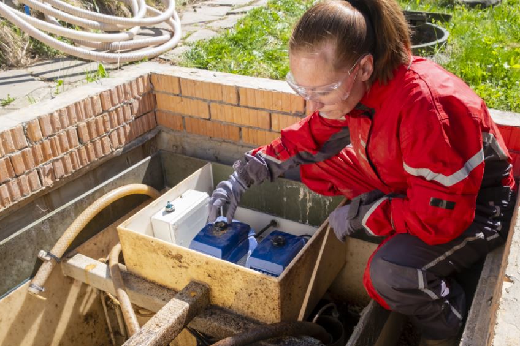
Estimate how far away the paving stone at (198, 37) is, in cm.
456.6
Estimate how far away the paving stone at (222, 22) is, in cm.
492.2
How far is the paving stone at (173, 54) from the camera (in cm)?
404.3
